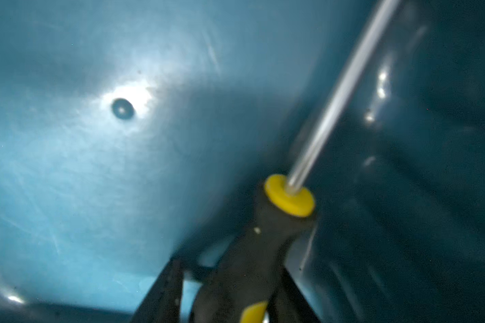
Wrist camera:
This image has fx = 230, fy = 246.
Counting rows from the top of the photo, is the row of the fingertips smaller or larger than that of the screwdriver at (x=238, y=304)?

Smaller.

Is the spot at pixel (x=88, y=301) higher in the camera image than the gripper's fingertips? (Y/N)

N.

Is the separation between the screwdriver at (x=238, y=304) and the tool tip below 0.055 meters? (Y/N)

Y.

